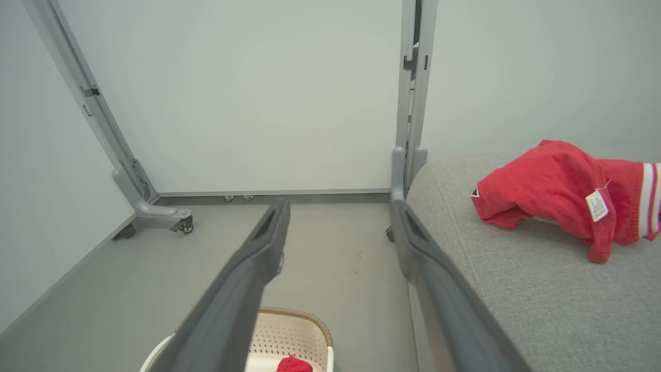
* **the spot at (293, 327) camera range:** 48.1 cm.
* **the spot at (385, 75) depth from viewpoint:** 71.0 cm.
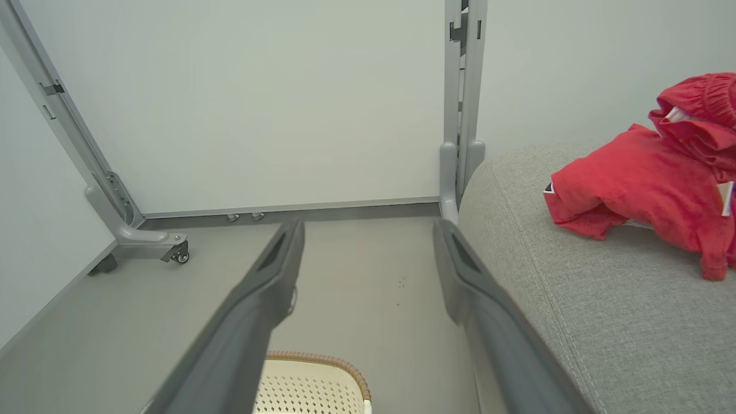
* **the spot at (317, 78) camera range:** 74.0 cm.
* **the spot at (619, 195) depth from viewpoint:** 27.9 cm.
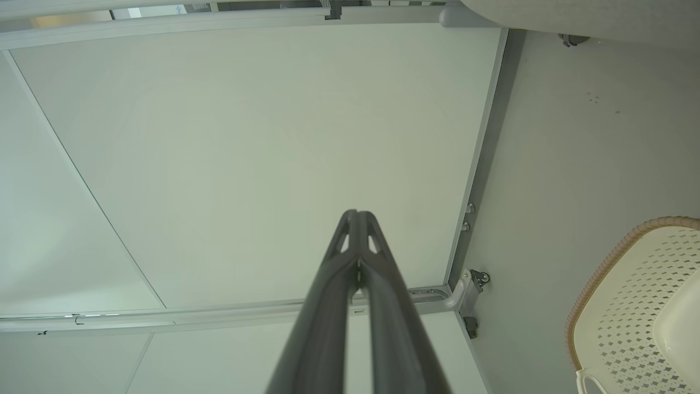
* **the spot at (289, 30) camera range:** 61.7 cm.
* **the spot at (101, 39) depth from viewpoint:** 59.2 cm.
